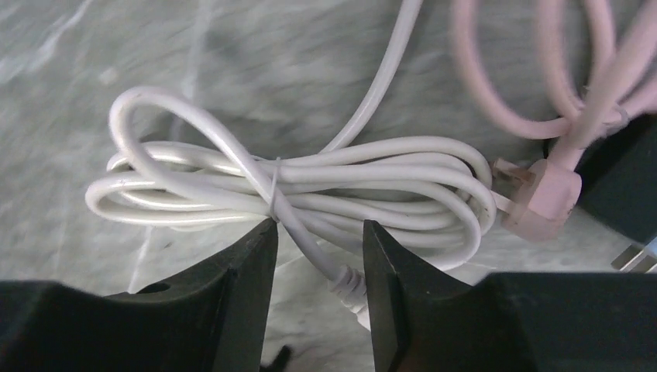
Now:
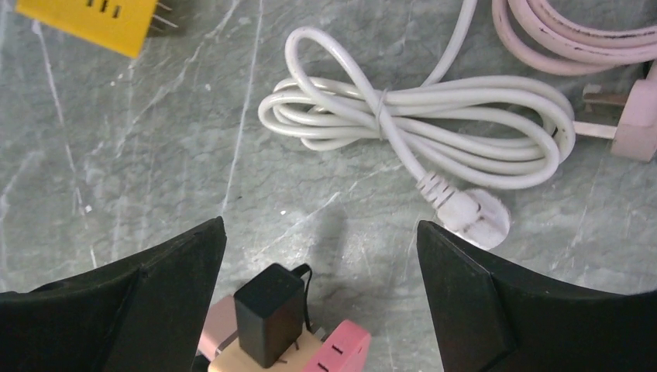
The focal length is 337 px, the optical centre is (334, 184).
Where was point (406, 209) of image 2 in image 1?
hidden
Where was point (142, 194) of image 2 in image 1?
out of view
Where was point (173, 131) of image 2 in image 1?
[35, 141]
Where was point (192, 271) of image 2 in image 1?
on the gripper
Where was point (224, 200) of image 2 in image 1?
[141, 248]
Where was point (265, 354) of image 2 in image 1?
out of view
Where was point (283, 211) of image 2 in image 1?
hidden
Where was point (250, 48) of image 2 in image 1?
[192, 23]
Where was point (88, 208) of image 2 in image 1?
out of view
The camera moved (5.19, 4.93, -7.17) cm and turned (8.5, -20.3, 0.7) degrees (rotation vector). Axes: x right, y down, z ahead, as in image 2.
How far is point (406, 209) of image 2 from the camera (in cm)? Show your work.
Match in image 1: hidden, so can't triangulate
Estimated depth ≈ 22.2 cm
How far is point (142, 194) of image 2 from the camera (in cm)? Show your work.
Match in image 1: out of view, so can't triangulate
Estimated depth ≈ 28.9 cm
